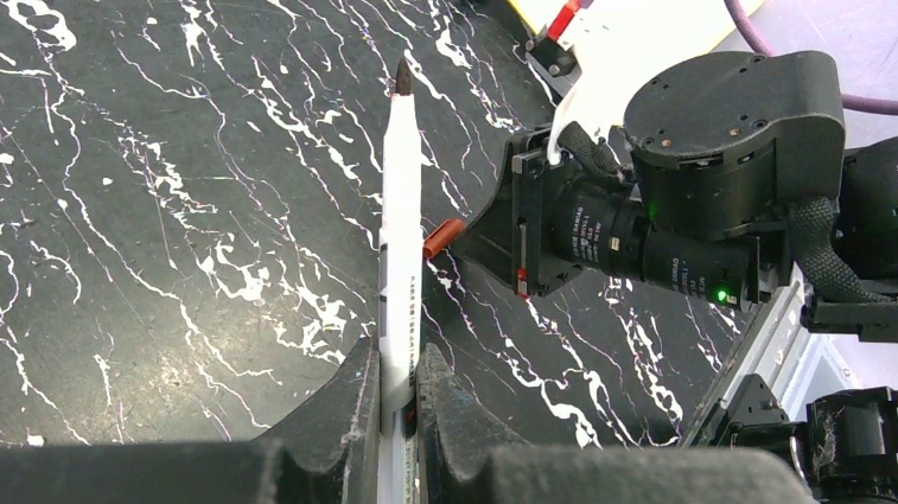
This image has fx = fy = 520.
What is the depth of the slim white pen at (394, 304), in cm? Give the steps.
True size ~ 1.0 cm
Opposite edges: (378, 304), (421, 305)
Apparent size = sqrt((421 - 378)**2 + (305 - 304)**2) = 43 px
Depth = focal length * true size / apparent size = 520 * 1.0 / 43 = 12.1 cm
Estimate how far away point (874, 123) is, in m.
0.512
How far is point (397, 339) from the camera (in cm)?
12.3
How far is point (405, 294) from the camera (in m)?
0.120
